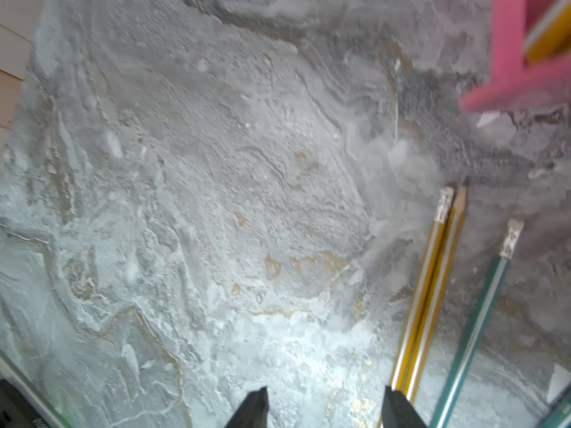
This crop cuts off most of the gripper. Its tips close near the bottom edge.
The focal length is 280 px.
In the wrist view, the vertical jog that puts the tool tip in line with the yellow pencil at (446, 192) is four centimetres up.
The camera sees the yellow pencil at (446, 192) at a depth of sixteen centimetres.
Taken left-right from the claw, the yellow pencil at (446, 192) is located seven centimetres to the right.
